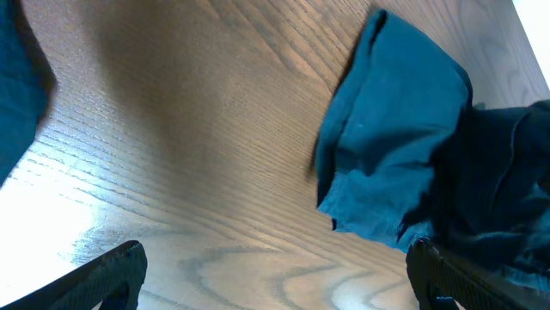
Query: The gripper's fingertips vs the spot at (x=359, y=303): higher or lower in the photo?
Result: The gripper's fingertips are higher in the photo.
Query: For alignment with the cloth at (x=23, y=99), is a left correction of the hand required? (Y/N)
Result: Y
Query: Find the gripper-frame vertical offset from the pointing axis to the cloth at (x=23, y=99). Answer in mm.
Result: It's 30 mm up in the gripper's frame.
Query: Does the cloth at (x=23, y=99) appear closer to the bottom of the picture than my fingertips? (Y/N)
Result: N.
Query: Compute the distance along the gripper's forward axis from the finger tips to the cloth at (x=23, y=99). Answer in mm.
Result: Close to 91 mm.
